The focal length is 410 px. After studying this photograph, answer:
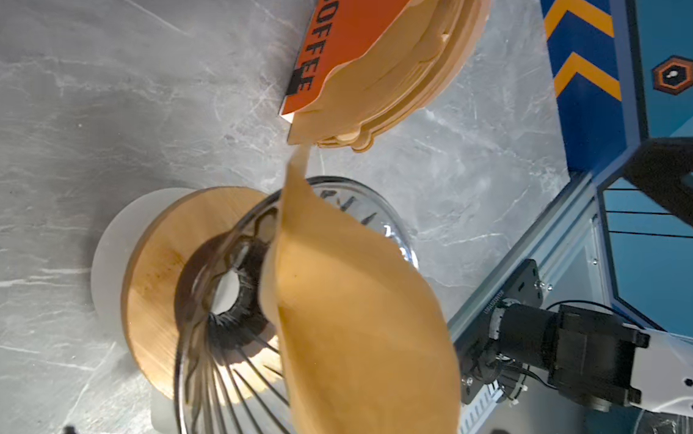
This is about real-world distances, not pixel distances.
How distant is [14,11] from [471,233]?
45.6 cm

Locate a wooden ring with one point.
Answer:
(159,275)

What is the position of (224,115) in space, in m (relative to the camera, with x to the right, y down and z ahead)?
(-0.088, -0.068, 0.284)

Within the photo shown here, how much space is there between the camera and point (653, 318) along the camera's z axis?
2.551ft

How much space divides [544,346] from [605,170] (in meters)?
0.342

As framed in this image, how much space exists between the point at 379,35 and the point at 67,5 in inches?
7.23

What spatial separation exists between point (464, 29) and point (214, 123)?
183 millimetres

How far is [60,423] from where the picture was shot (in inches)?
8.72

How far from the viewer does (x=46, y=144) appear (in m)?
0.210

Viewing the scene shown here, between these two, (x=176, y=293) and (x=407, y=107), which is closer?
(x=176, y=293)

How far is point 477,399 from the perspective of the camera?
1.735ft

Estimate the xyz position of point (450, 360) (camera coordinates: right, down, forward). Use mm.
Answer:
(29, 39, 126)

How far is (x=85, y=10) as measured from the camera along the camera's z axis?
0.220 m

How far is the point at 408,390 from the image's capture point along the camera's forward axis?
127 mm

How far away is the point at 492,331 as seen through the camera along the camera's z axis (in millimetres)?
521

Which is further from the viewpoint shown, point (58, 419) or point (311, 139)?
point (311, 139)

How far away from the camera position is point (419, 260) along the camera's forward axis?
1.446 feet

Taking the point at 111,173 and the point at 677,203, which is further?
the point at 111,173
